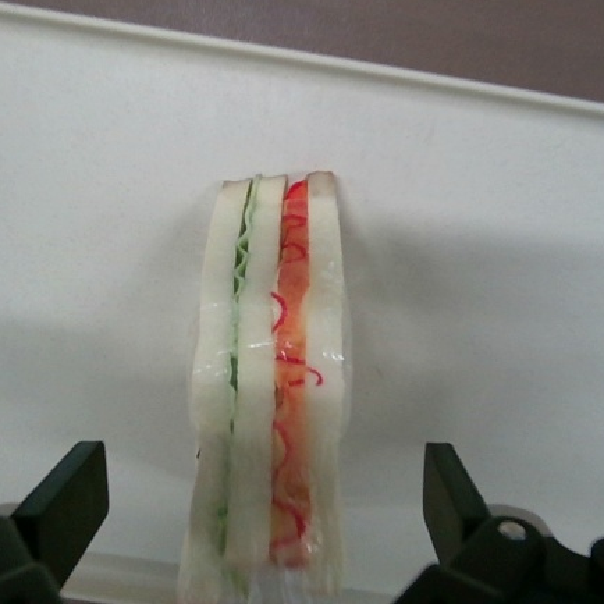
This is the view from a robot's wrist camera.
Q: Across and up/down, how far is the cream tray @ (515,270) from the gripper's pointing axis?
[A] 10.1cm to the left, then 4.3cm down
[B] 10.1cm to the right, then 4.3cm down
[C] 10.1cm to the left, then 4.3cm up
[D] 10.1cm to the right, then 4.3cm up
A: D
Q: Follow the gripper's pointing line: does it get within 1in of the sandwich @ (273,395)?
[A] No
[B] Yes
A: B
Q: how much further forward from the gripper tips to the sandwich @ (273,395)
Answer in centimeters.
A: 0.8cm
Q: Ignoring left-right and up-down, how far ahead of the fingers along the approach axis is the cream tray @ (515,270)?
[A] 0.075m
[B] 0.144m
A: A
